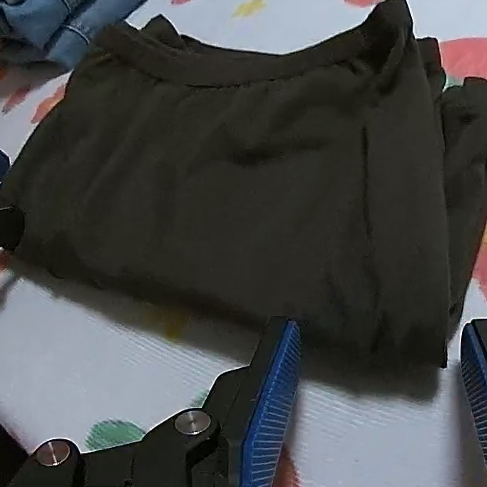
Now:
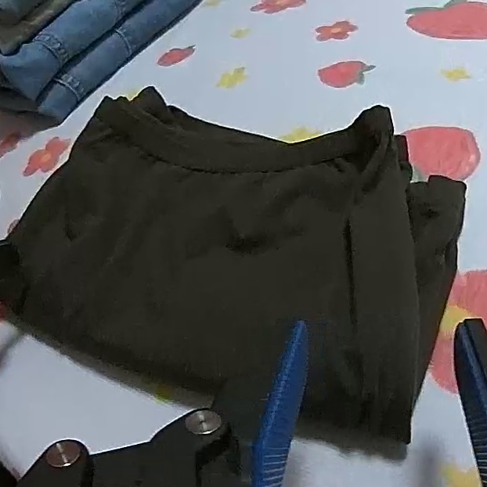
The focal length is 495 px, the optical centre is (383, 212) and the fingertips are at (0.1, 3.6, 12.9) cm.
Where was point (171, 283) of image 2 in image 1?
[172, 203]
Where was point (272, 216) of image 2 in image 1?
[279, 125]
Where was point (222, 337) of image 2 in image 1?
[234, 262]
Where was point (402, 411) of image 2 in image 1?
[430, 339]
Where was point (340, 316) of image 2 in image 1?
[355, 229]
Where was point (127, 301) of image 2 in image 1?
[126, 227]
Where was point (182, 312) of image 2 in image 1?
[191, 236]
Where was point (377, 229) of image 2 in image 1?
[396, 134]
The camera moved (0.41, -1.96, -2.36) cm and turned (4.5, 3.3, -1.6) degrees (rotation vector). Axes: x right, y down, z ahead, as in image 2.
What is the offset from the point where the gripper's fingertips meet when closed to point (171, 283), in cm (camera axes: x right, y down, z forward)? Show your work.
In image 1: (172, 203)
Lens distortion: too large to triangulate
Estimated depth ≈ 18.3 cm
Right of the camera ≈ -8.5 cm
Down from the camera ≈ 2.8 cm
Offset = (right, down, depth) − fingertips = (-8.5, 2.8, 18.3) − (0.1, 3.6, 12.9) = (-8.6, -0.8, 5.4) cm
Between the fingers? no
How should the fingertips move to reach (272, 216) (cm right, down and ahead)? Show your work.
In image 1: (279, 125)
Lens distortion: small
Corrected for the turn = (279, 125) rotated by (-4.5, -3.3, 1.6) degrees = (252, 160)
Parallax in y = 160 − 216 = -56 px
Pixels from centre = 160 − 212 = -52 px
Depth = (focal length × move down − pixels from centre × move ahead) ÷ parallax = (495 × (-1.96) − (-52) × (-2.36)) ÷ (-56) = (-970.2 − 122.72) ÷ (-56) = -1092.92 ÷ (-56) = 19.5 cm
Right of the camera = (x − centre x) × depth ÷ focal length = (272 − 383) × 19.5 ÷ 495 = -4.4 cm
Down from the camera = (y − centre y) × depth ÷ focal length = (216 − 212) × 19.5 ÷ 495 = 0.2 cm
Offset = (right, down, depth) − fingertips = (-4.4, 0.2, 19.5) − (0.1, 3.6, 12.9) = (-4.5, -3.4, 6.6) cm
Between the fingers? no
